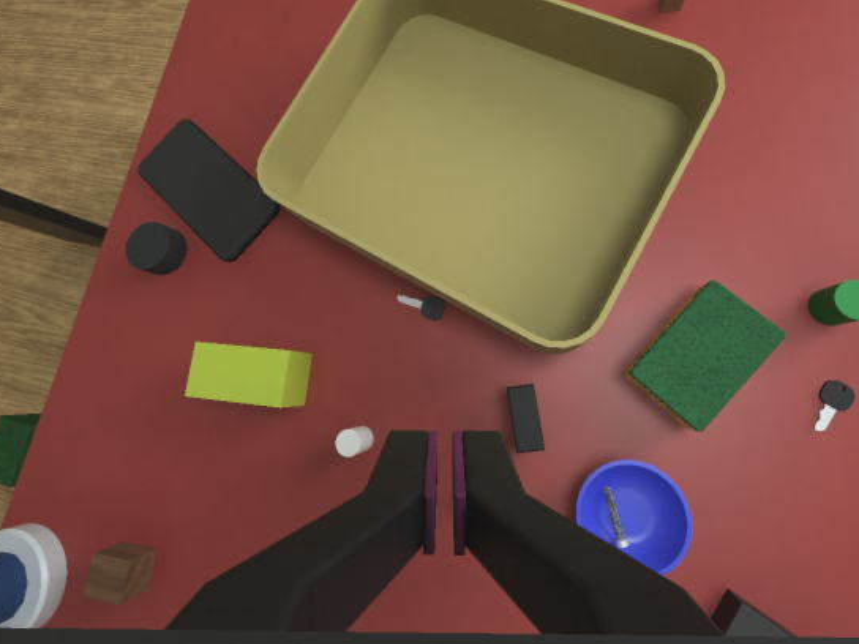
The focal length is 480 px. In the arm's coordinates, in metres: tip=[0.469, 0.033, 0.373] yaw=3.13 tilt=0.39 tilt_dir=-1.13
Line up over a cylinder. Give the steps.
Cylinder: pixel (354, 441)
Where the gripper would land: (507, 406)
Gap right in the image ≈ -0.116 m
Gap up in the image ≈ -0.027 m
Image right, in the arm's axes = (cos(yaw), sin(yaw)) = (cos(3.13), sin(3.13)) = (-1.000, 0.012)
Image up, in the arm's axes = (-sin(yaw), cos(yaw)) = (-0.012, -1.000)
Move = gap right · image right + gap up · image up = -0.116 · (-1.000, 0.012) + (-0.027) · (-0.012, -1.000) = (0.116, 0.026) m
Goal = tip + move = (0.469, 0.033) + (0.116, 0.026) = (0.585, 0.059) m
Length of the move = √(0.116² + 0.026²) = 0.119 m
Lined up before moving (within 0.02 m)? 0.119 ≥ 0.02, so no
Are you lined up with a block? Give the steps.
Block: pixel (525, 419)
Where the gripper would land: (507, 406)
Gap right in the image ≈ 0.014 m
Gap up in the image ≈ -0.008 m
Image right, in the arm's axes = (cos(yaw), sin(yaw)) = (cos(3.13), sin(3.13)) = (-1.000, 0.012)
Image up, in the arm's axes = (-sin(yaw), cos(yaw)) = (-0.012, -1.000)
Move = gap right · image right + gap up · image up = 0.014 · (-1.000, 0.012) + (-0.008) · (-0.012, -1.000) = (-0.014, 0.008) m
Goal = tip + move = (0.469, 0.033) + (-0.014, 0.008) = (0.455, 0.041) m
Length of the move = √((-0.014)² + 0.008²) = 0.016 m
Lined up (within 0.02 m)? 0.016 < 0.02, so yes
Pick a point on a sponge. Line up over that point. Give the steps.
Sponge: pixel (703, 355)
Where the gripper would land: (507, 406)
Gap right in the image ≈ 0.139 m
Gap up in the image ≈ 0.038 m
Image right, in the arm's axes = (cos(yaw), sin(yaw)) = (cos(3.13), sin(3.13)) = (-1.000, 0.012)
Image up, in the arm's axes = (-sin(yaw), cos(yaw)) = (-0.012, -1.000)
Move = gap right · image right + gap up · image up = 0.139 · (-1.000, 0.012) + 0.038 · (-0.012, -1.000) = (-0.139, -0.036) m
Goal = tip + move = (0.469, 0.033) + (-0.139, -0.036) = (0.330, -0.003) m
Length of the move = √((-0.139)² + (-0.036)²) = 0.144 m
Lined up before moving (within 0.02 m)? 0.144 ≥ 0.02, so no
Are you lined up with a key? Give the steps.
Key: pixel (425, 307)
Where the gripper would land: (507, 406)
Gap right in the image ≈ -0.068 m
Gap up in the image ≈ 0.080 m
Image right, in the arm's axes = (cos(yaw), sin(yaw)) = (cos(3.13), sin(3.13)) = (-1.000, 0.012)
Image up, in the arm's axes = (-sin(yaw), cos(yaw)) = (-0.012, -1.000)
Move = gap right · image right + gap up · image up = -0.068 · (-1.000, 0.012) + 0.080 · (-0.012, -1.000) = (0.067, -0.081) m
Goal = tip + move = (0.469, 0.033) + (0.067, -0.081) = (0.536, -0.048) m
Length of the move = √(0.067² + (-0.081)²) = 0.105 m
Lined up (within 0.02 m)? 0.105 ≥ 0.02, so no
